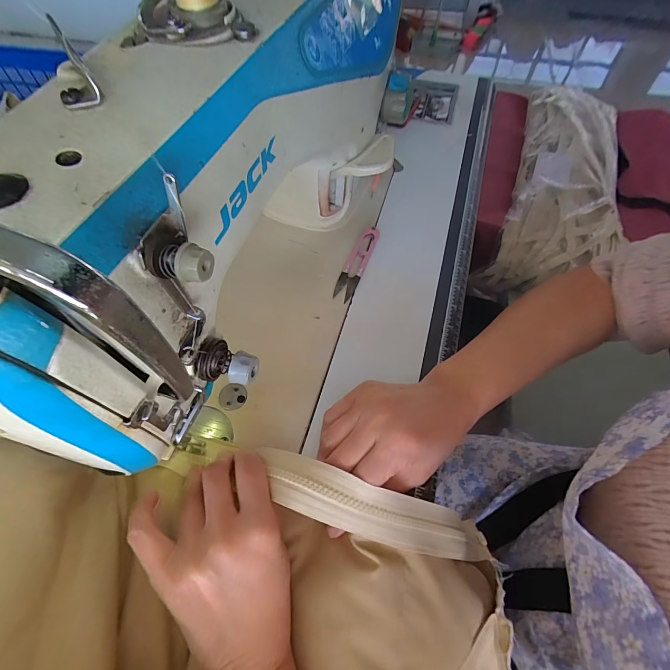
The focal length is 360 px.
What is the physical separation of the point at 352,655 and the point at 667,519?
19.4 cm

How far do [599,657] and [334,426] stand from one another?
0.613 ft

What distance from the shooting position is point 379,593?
8.56 inches

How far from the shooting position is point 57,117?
0.472 ft

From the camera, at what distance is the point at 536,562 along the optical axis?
33.7cm

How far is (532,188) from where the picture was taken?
25.68 inches

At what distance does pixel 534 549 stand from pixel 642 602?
18.9 centimetres

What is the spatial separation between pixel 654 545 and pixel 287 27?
350 millimetres

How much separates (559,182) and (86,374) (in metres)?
0.789

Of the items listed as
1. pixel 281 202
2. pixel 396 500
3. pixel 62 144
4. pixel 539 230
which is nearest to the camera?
pixel 62 144

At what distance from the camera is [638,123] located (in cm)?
79.3

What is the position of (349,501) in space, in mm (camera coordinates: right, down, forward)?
(9, 105, 224)

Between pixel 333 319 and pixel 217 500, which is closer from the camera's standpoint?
pixel 217 500

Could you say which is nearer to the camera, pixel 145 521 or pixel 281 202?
pixel 145 521

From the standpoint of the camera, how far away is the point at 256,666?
191mm

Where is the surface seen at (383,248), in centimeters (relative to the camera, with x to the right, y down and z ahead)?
(5.4, -9.7, 39.6)

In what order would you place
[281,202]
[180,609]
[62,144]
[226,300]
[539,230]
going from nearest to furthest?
[62,144], [180,609], [226,300], [281,202], [539,230]

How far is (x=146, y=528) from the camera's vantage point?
0.206 m

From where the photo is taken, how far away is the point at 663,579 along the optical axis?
18.4 cm

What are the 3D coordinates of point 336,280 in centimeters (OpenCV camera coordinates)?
(0.2, -5.7, 37.3)

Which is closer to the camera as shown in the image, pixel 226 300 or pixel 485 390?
pixel 485 390

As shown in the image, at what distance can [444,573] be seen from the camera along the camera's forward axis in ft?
0.807

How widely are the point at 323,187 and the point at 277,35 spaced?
6.11 inches
